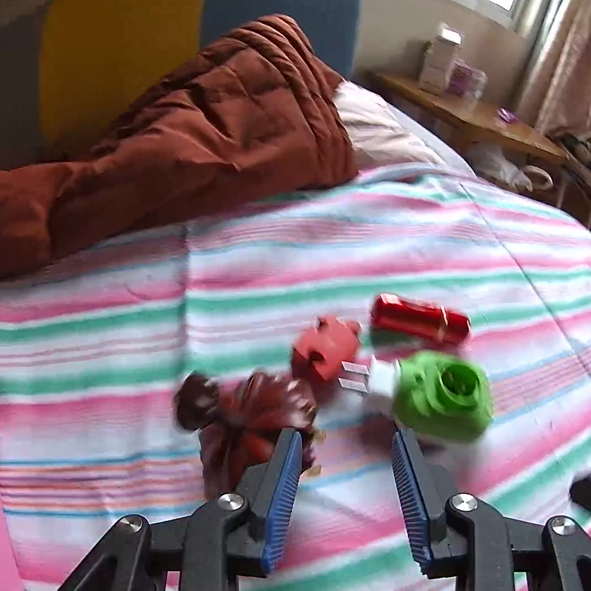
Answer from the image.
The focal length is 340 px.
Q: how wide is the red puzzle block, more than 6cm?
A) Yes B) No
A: B)
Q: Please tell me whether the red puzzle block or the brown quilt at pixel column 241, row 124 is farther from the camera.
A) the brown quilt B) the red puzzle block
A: A)
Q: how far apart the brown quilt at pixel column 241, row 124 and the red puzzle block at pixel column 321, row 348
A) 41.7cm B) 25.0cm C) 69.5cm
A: B)
